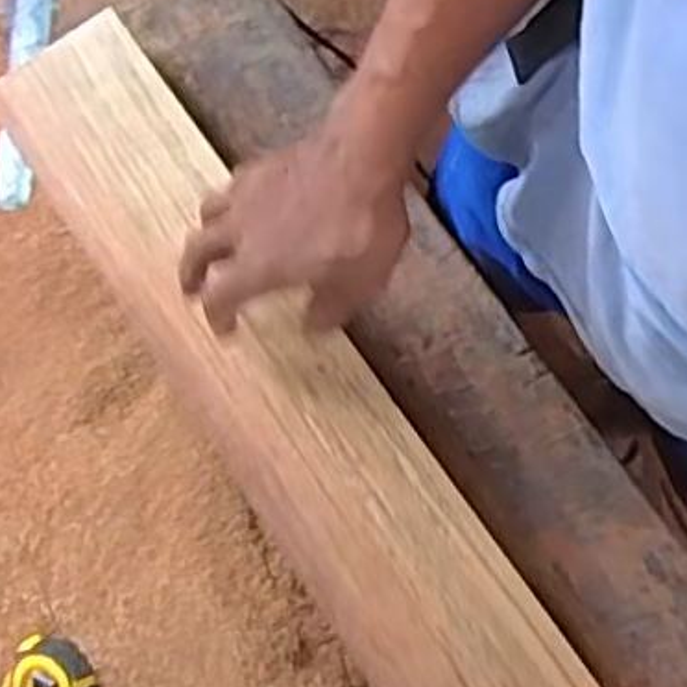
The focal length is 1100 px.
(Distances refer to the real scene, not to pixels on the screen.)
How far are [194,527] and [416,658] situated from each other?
0.198 meters

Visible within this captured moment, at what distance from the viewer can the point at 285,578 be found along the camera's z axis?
2.478 feet

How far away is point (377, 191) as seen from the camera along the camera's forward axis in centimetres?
55.1

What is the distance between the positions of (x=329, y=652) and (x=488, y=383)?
0.210 meters

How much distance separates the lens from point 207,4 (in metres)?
0.806

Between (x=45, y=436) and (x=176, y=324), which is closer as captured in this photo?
(x=176, y=324)

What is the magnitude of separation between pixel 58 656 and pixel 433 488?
314 millimetres

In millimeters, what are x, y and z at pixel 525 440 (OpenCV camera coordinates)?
(121, 64, 726)

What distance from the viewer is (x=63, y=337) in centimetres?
87.5

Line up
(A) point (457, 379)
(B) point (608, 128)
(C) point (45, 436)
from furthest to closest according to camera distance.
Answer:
(C) point (45, 436) > (A) point (457, 379) > (B) point (608, 128)

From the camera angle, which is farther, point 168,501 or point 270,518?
point 168,501

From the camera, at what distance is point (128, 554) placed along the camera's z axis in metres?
0.772

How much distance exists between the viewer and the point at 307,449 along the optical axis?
67.8cm

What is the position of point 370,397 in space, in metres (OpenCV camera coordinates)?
(0.017, 0.034, 0.690)

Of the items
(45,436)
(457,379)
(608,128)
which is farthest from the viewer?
(45,436)

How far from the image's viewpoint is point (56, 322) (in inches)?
34.91

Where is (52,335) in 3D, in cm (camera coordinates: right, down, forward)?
(-23.3, -0.7, 88.0)

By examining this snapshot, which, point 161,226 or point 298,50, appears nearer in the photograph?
point 161,226

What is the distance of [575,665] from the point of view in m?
0.635

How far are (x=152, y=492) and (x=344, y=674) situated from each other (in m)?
0.186

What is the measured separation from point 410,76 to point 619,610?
37.7 cm

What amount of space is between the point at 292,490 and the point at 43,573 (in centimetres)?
24.3

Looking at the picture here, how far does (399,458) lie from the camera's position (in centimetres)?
67.8
